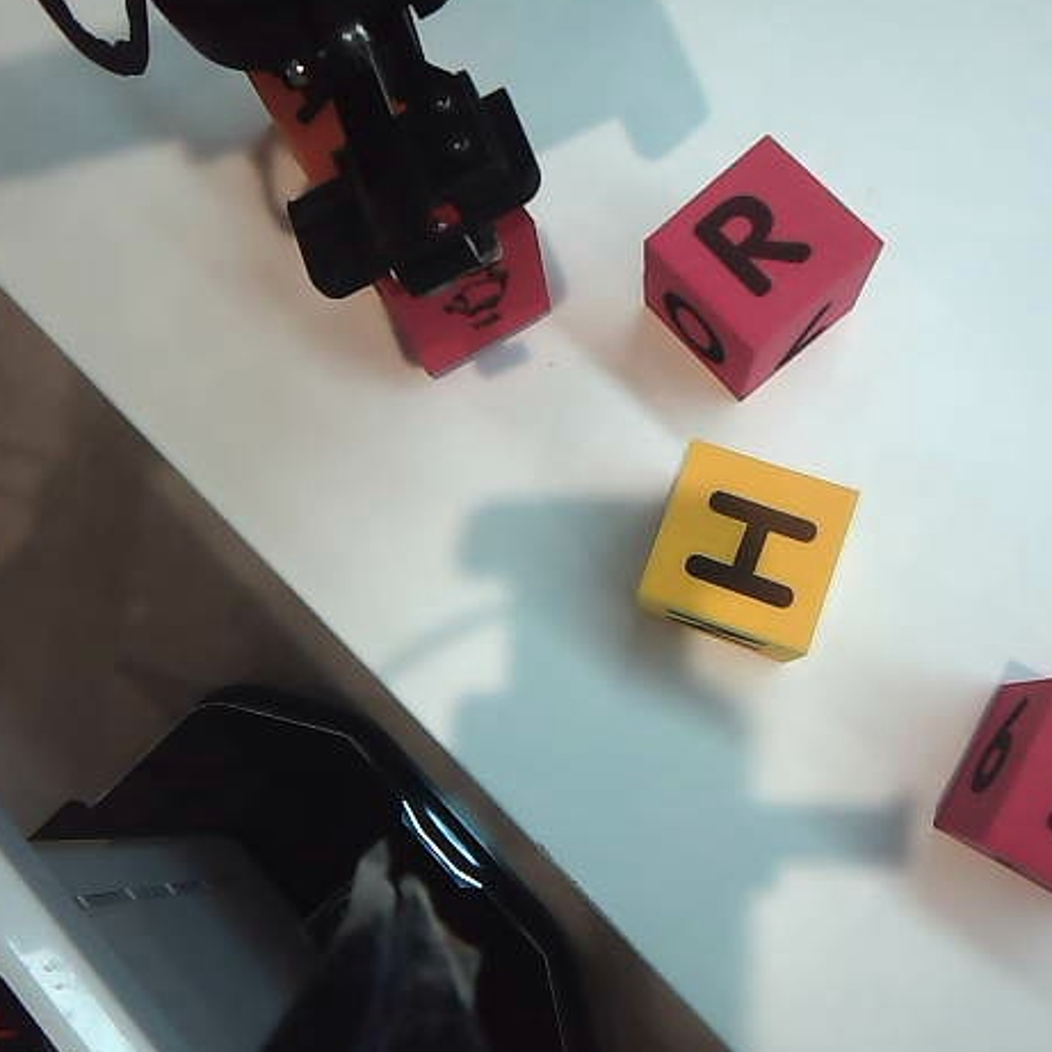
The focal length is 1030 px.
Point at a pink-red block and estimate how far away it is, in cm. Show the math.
Position in the image: (496, 300)
Endpoints: (398, 334), (541, 259)
Size in the image = √((541 − 398)² + (334 − 259)²) = 161 px
Physical size ≈ 5.3 cm
Distance from the camera = focal length × physical size / size in the image = 1030 × 5.3 / 161 = 33.9 cm
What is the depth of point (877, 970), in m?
0.319
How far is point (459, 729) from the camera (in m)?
0.350
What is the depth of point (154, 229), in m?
0.403
